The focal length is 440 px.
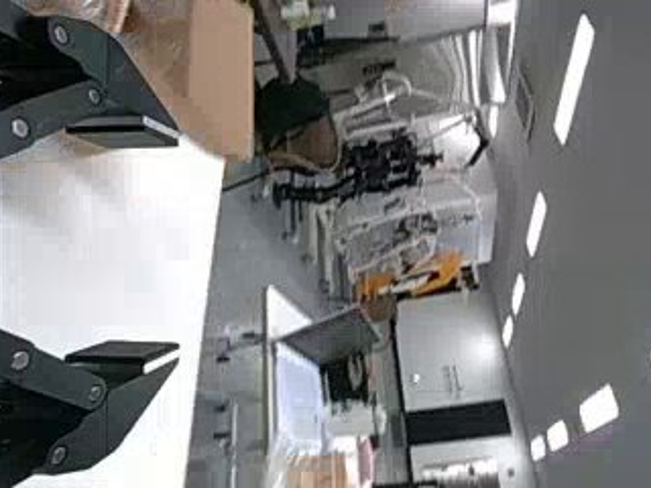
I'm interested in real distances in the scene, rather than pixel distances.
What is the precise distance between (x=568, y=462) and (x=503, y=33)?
233.61 inches

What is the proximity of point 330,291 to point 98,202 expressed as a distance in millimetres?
4362

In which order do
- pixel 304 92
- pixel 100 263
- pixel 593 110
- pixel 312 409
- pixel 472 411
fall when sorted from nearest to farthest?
pixel 100 263 < pixel 312 409 < pixel 304 92 < pixel 593 110 < pixel 472 411

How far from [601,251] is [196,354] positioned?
14.073 feet

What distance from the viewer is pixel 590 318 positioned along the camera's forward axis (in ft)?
14.415

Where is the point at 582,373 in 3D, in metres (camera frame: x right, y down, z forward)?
(3.037, 1.529, 4.926)

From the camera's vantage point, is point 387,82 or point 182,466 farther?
point 387,82

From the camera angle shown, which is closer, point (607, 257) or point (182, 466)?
point (182, 466)

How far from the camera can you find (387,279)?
690.7 centimetres

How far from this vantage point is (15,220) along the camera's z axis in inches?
14.86

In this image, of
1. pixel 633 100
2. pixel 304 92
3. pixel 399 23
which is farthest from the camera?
pixel 399 23

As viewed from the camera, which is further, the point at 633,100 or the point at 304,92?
the point at 633,100

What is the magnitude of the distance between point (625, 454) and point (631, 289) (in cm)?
182.7

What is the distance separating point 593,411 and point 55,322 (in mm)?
5691

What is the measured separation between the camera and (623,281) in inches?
137.93

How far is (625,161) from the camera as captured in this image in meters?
3.164

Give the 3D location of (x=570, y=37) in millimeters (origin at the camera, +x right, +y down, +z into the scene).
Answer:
(2233, -1885, 3794)

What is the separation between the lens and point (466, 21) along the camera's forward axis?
4.473 m

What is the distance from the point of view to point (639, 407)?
354.6cm

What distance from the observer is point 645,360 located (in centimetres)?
330.9

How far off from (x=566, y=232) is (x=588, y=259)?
589 mm

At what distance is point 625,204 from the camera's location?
3265mm

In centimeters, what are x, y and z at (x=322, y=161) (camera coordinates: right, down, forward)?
(-1.0, -45.6, 245.7)
